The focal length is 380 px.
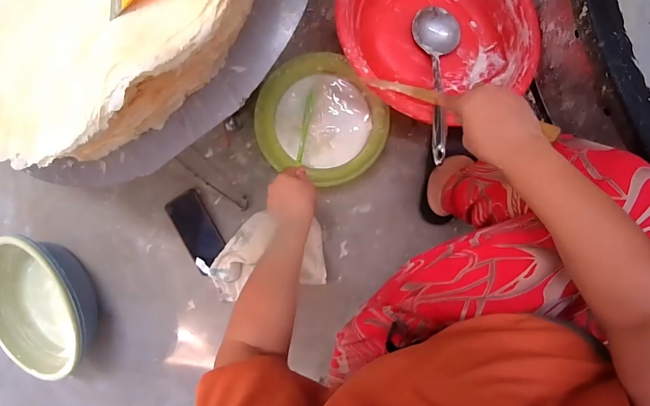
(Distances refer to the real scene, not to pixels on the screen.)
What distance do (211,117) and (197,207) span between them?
35.1cm

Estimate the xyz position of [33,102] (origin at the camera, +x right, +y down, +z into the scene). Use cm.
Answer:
(-28.0, -9.2, 27.5)

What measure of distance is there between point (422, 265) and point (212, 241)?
42.7 cm

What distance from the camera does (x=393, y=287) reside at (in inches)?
17.76

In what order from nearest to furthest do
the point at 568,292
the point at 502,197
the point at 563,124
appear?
the point at 568,292 → the point at 502,197 → the point at 563,124

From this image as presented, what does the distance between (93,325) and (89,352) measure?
4.01 inches

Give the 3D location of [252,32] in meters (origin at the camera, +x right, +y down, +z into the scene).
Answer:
(-0.081, -0.192, 0.391)

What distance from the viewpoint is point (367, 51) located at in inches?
25.85

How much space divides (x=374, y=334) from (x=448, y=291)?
0.096 metres

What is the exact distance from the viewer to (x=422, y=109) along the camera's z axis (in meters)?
0.569

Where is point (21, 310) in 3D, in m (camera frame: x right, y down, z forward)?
(-0.750, 0.287, 0.694)

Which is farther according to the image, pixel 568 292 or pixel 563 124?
pixel 563 124

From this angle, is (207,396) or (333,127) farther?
(333,127)

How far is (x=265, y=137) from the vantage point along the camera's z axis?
641 mm

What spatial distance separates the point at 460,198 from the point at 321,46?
0.389 meters

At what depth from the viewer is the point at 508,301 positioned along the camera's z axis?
1.135ft

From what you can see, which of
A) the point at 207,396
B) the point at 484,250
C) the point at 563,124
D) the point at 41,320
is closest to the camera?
the point at 207,396

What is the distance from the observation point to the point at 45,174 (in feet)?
1.337

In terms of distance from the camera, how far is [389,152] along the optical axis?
0.711 m

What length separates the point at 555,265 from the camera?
0.326 m

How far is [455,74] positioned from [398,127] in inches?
6.29

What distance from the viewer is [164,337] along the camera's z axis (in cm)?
75.2
